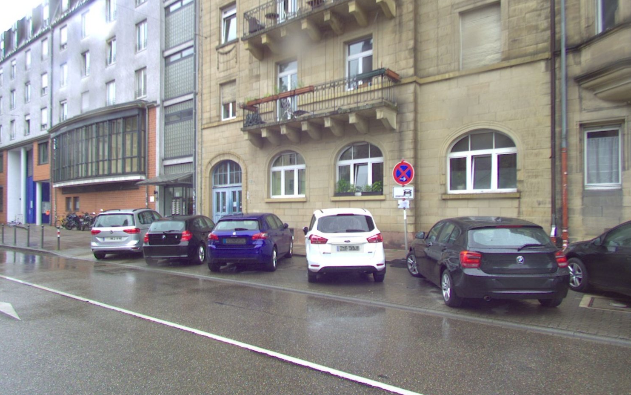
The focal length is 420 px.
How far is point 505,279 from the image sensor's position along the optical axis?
654 centimetres

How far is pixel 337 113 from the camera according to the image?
14529mm

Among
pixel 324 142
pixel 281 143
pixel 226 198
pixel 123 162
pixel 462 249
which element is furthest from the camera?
pixel 123 162

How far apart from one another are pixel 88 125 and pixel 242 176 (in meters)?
13.5

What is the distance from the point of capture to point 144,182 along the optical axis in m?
22.3

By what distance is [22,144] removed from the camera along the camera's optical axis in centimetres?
3476

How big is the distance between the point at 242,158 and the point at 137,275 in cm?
752

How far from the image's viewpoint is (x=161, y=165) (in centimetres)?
2313

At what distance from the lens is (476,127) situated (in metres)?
13.4

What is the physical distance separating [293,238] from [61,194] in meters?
23.3

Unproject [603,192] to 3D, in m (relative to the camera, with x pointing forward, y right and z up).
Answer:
(11.50, 7.26, 0.11)

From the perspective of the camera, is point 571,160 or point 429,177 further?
point 429,177

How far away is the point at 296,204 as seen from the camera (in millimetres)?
16719

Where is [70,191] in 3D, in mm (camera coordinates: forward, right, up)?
(29615, -17935, 415)

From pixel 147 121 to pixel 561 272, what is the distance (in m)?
22.4

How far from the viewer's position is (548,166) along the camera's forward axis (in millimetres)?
12203

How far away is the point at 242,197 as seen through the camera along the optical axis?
62.6ft

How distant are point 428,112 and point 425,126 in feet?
1.46

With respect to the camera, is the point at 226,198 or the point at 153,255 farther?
the point at 226,198

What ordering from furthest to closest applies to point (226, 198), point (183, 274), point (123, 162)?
point (123, 162), point (226, 198), point (183, 274)

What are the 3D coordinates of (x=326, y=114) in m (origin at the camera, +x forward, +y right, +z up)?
(14.75, 0.37, 2.75)

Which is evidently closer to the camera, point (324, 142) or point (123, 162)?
point (324, 142)

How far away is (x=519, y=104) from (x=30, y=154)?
40.9m
